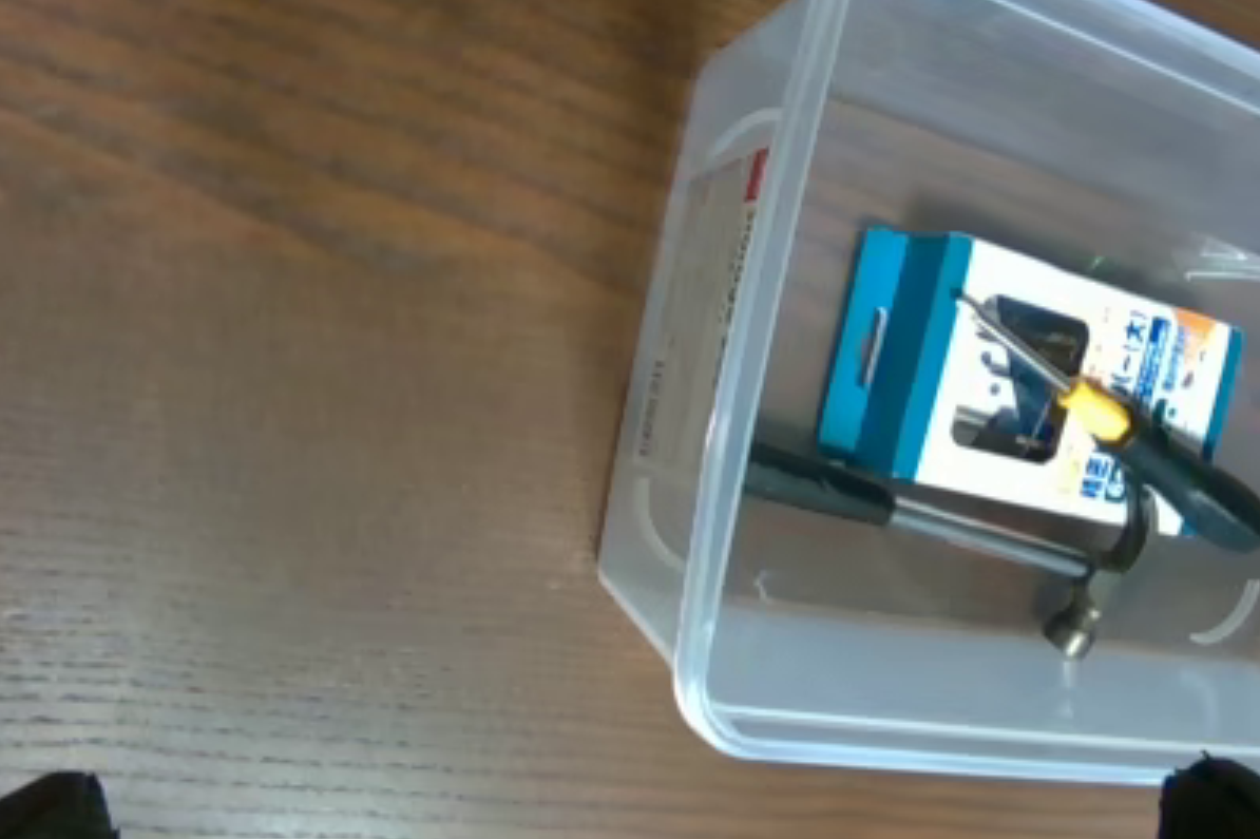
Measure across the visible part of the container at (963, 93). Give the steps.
Real size ≈ 18.5 cm
Opposite edges: (1050, 778), (1212, 36)
Size in pixels = √((1212 - 1050)² + (778 - 36)²) = 759 px
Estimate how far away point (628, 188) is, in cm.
29.8
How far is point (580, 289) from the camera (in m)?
0.30
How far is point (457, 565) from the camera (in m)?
0.29
